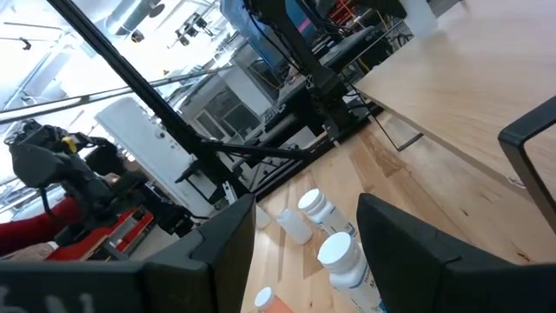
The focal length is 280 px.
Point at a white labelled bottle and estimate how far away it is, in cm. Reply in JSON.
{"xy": [290, 221], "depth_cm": 47.0}
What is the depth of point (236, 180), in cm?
82.8
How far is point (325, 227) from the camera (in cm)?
39.7
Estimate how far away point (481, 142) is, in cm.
15.1
